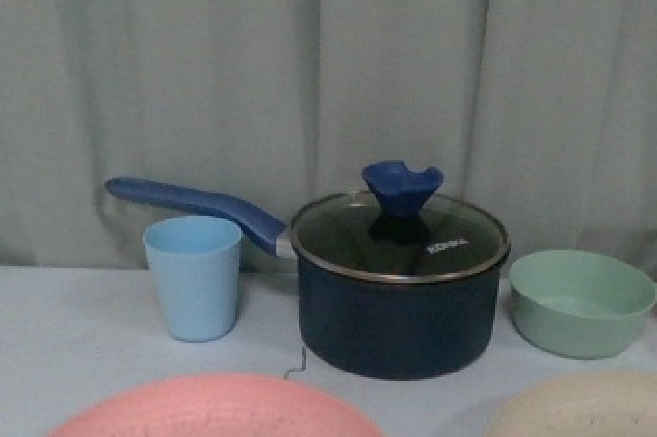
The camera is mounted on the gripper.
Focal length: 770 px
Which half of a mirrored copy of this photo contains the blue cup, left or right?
right
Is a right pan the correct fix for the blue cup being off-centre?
no
